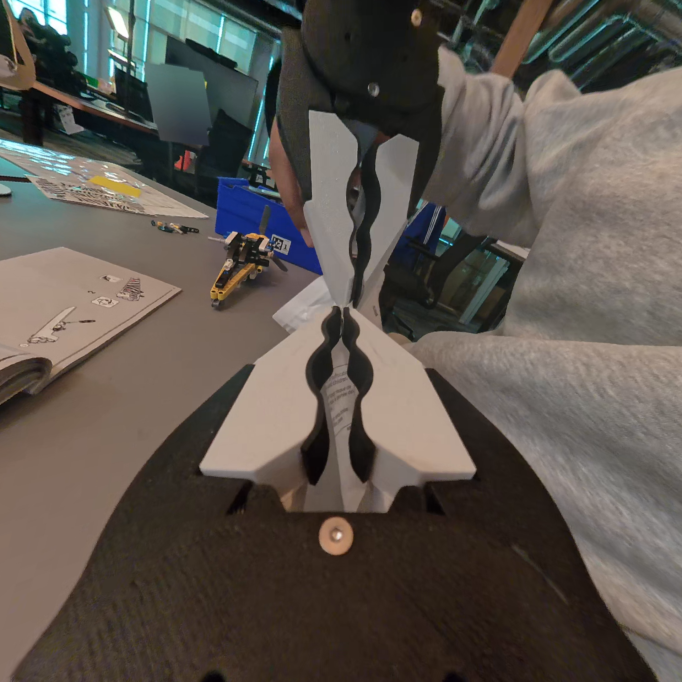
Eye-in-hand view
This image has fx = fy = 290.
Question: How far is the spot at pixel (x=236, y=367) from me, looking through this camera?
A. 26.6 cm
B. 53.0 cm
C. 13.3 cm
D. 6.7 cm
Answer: A

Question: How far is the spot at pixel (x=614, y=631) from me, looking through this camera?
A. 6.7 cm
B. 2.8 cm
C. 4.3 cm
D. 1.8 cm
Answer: C

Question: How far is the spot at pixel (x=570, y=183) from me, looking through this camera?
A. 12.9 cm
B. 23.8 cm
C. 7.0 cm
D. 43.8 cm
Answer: B

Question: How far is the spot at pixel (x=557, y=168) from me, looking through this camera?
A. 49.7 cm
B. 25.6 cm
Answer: B

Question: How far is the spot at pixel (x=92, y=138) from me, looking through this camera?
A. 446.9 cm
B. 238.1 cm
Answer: A

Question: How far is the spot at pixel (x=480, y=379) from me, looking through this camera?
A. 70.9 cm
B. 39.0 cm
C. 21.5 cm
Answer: C

